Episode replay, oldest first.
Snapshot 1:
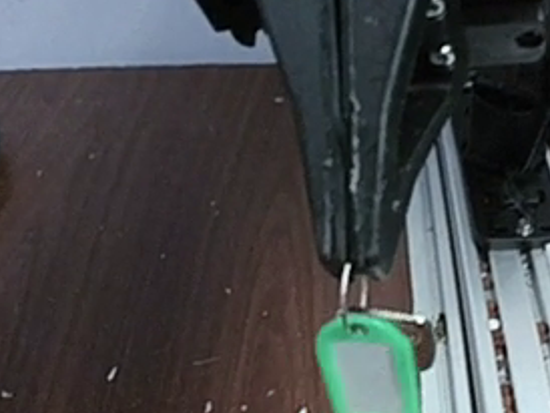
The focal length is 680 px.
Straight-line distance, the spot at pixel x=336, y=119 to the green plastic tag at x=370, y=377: 6.0 cm.
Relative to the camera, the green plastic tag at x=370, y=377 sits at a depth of 15.2 cm.
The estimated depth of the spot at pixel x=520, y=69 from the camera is 40.2 cm.
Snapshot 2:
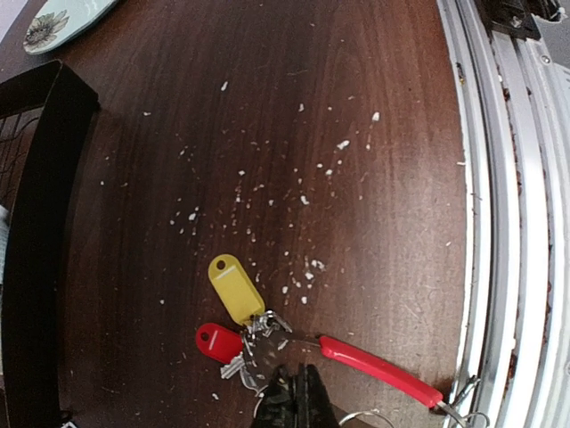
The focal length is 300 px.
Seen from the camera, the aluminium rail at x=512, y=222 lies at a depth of 17.4 cm.
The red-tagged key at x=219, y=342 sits 16.9 cm from the camera.
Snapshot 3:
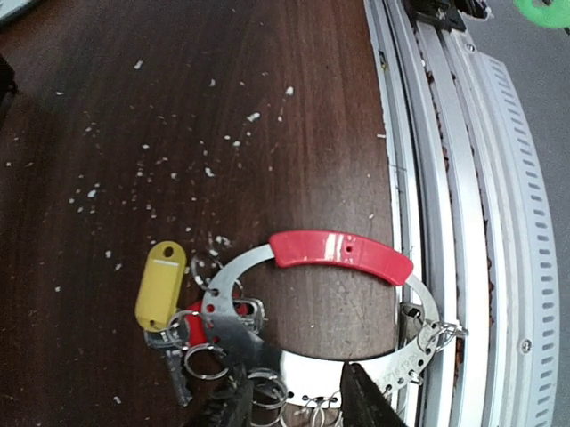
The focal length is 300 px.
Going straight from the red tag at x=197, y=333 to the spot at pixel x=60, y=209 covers 11.6 cm.
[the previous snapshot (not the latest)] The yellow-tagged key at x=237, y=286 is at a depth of 17.6 cm.
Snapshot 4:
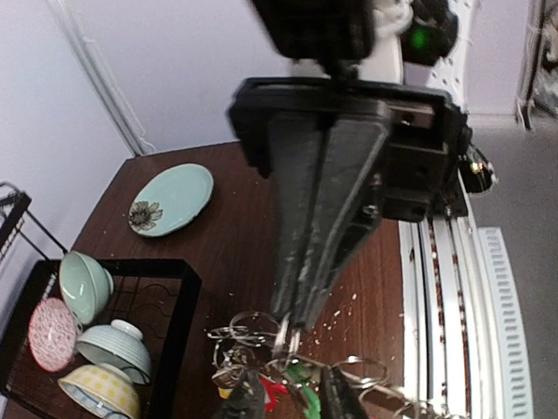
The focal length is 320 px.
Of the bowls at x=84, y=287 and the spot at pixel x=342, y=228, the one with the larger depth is the bowls at x=84, y=287.
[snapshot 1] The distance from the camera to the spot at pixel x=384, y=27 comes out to 13.3 cm.
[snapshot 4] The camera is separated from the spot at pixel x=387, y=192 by 14.8 cm.
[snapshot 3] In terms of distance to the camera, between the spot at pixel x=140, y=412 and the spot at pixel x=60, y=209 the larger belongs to the spot at pixel x=60, y=209.
